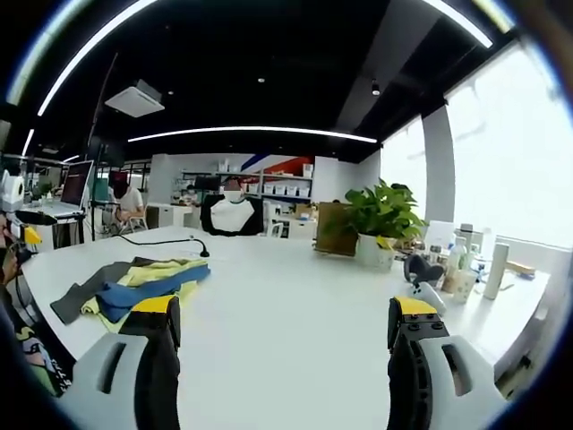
[request] Depth-wise, which is further back, point (200, 181) or point (422, 310)?
A. point (422, 310)
B. point (200, 181)
[reply] B
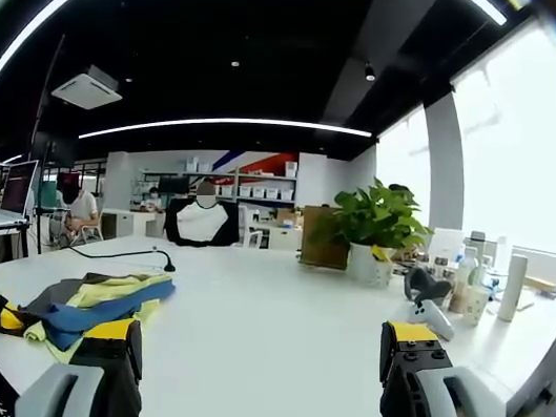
[request] Depth-wise, which is further back, point (180, 242) or point (389, 143)?
A. point (180, 242)
B. point (389, 143)
[reply] B
